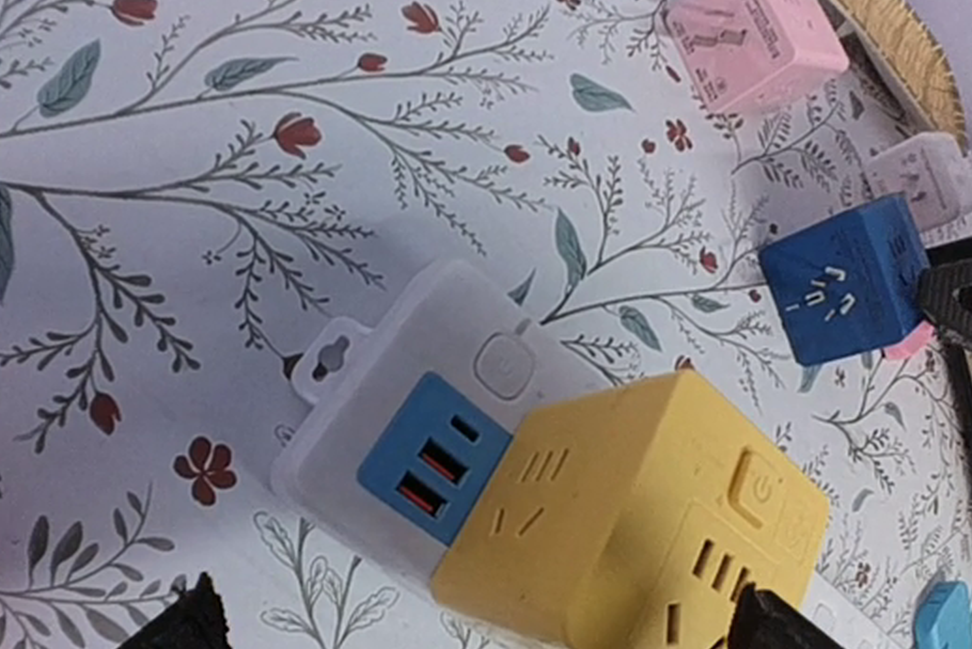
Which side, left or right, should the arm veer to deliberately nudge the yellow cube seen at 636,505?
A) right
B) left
A) right
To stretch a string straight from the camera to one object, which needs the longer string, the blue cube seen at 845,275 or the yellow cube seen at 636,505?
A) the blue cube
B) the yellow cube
A) the blue cube
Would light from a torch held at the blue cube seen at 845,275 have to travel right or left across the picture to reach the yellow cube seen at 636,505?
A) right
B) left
B) left
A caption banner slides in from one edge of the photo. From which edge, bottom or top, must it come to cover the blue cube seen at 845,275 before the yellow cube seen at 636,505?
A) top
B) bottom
A) top
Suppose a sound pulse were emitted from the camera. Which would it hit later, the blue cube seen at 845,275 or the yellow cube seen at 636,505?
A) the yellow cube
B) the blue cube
B) the blue cube
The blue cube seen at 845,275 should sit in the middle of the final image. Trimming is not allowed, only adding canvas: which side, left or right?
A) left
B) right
B) right
